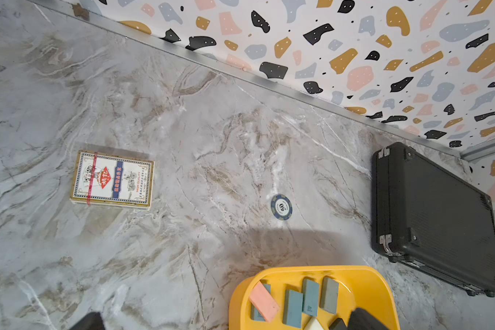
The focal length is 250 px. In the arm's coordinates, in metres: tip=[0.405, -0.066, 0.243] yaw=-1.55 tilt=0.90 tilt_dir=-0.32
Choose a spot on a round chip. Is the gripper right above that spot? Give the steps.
Round chip: pixel (282, 210)
Going straight down, the gripper lands at: (151, 296)
Gap right in the picture ~ 0.192 m
Gap up in the picture ~ 0.117 m
Picture right, in the arm's axes = (cos(yaw), sin(yaw)) = (cos(-1.55), sin(-1.55)) = (0.021, -1.000)
Picture up, in the arm's axes = (-sin(yaw), cos(yaw)) = (1.000, 0.021)
Move = gap right * picture right + gap up * picture up = 0.192 * (0.021, -1.000) + 0.117 * (1.000, 0.021) = (0.121, -0.190) m
New position = tip + move = (0.405, -0.066) + (0.121, -0.190) = (0.526, -0.256) m
Distance to move = sqrt(0.121**2 + (-0.190)**2) = 0.225 m
Lined up (within 0.02 m)? 0.225 >= 0.02, so no
